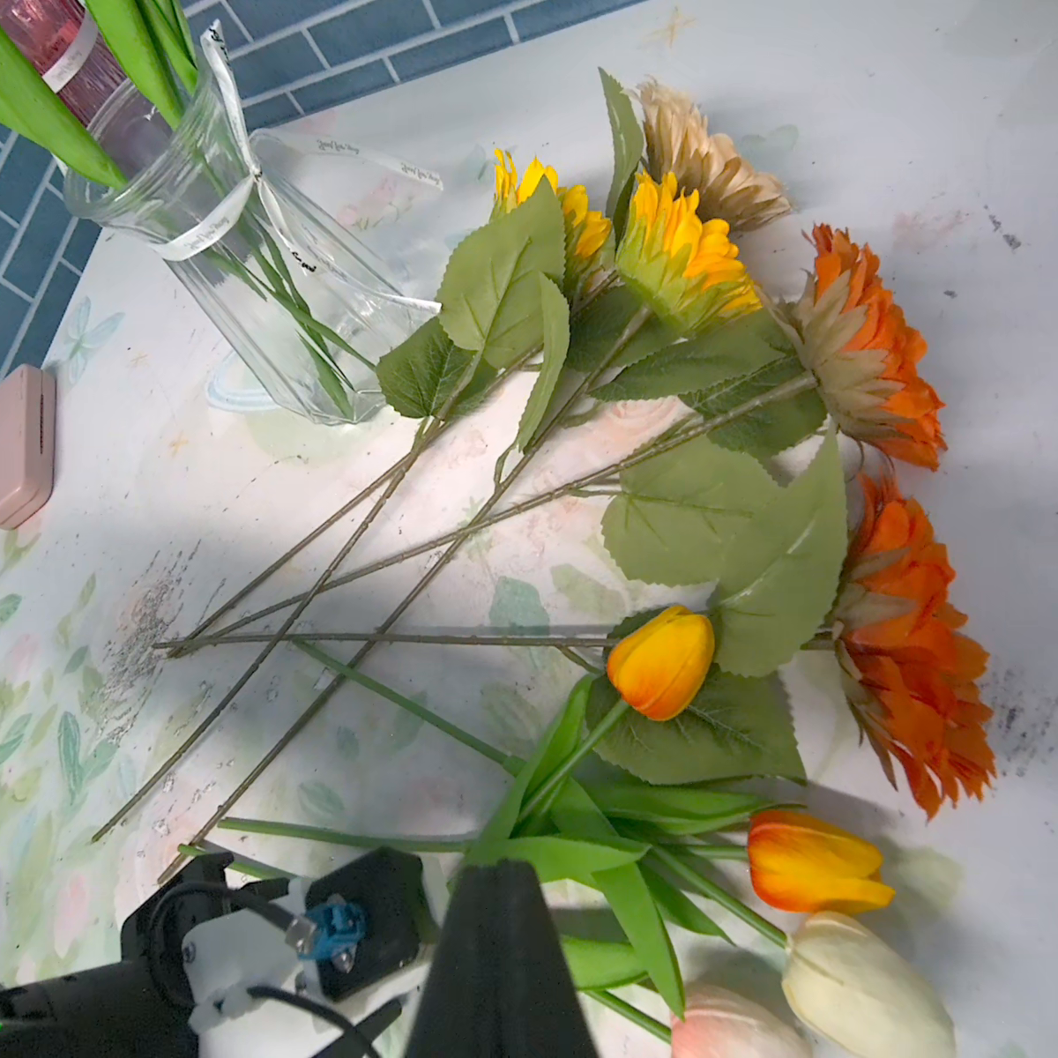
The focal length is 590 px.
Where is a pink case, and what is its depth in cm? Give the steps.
Location: (18, 428)
Edges: (12, 527), (23, 365)
Apparent span = sqrt((23 - 12)^2 + (527 - 365)^2) = 162 px
Real span: about 15.9 cm
Distance from the camera = focal length * real span / apparent span = 590 * 15.9 / 162 = 57.9 cm
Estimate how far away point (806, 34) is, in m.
0.359
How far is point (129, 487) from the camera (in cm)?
50.6
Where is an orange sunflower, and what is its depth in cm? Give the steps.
Location: (858, 343)
Edges: (815, 263), (928, 468)
Apparent span = sqrt((928 - 815)^2 + (468 - 263)^2) = 234 px
Real span: about 9.0 cm
Distance from the camera = focal length * real span / apparent span = 590 * 9.0 / 234 = 22.7 cm
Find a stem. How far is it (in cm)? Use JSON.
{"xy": [229, 824], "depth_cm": 34.9}
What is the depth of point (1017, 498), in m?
0.242
